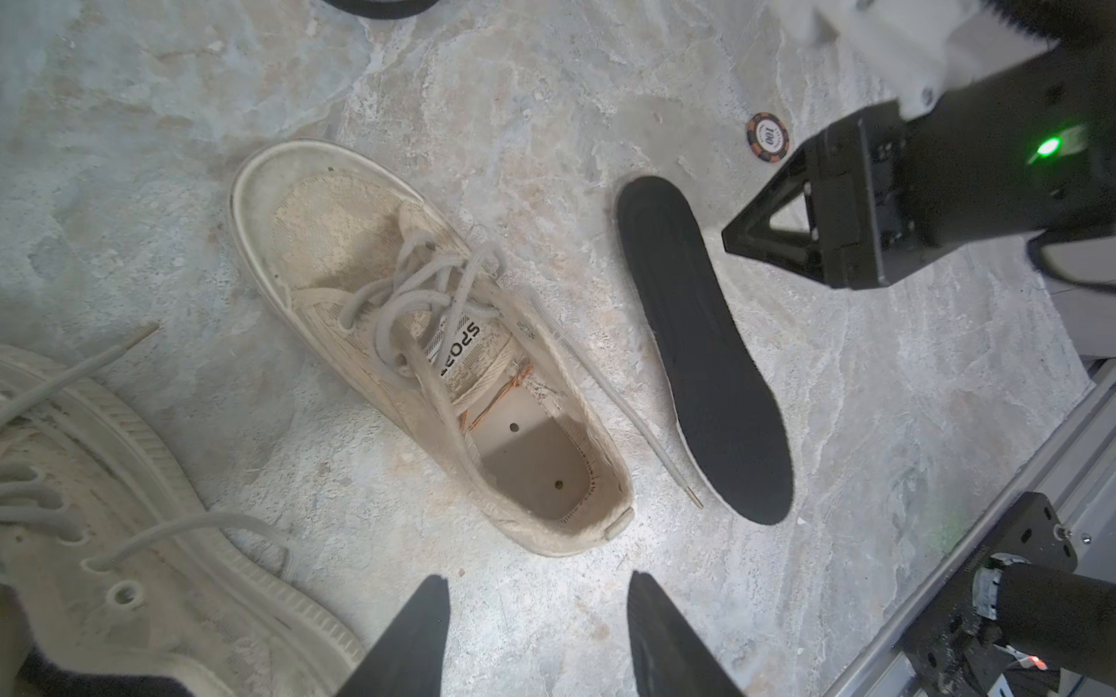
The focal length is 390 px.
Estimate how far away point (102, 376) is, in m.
0.188
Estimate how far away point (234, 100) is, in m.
0.217
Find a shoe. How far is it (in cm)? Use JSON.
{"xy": [362, 267], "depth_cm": 19.6}
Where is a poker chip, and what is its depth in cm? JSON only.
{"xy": [769, 139], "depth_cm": 31.5}
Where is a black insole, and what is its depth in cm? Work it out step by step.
Position in the image: (726, 408)
Edge pixels: (636, 179), (771, 524)
Apparent size = √((771 - 636)² + (524 - 179)²) = 370 px
True size ≈ 24.6 cm
Depth = focal length · true size / apparent size = 390 · 24.6 / 370 = 25.9 cm
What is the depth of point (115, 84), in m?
0.202
